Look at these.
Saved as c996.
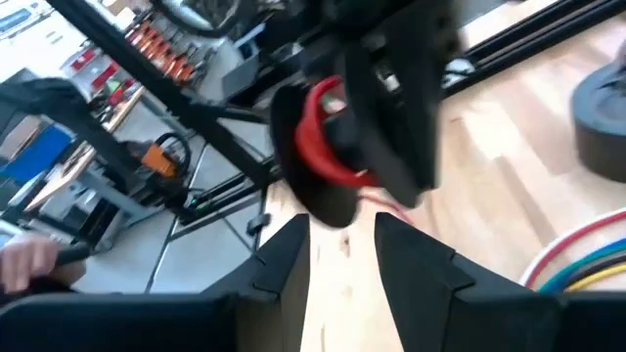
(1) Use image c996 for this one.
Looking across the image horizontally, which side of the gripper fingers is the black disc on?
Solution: right
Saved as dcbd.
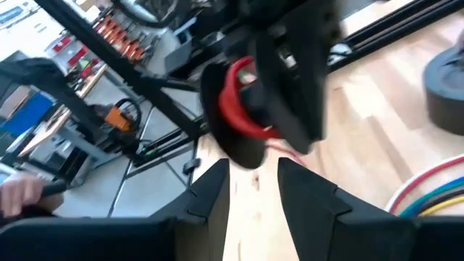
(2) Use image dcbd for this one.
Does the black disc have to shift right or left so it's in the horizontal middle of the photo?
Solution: left
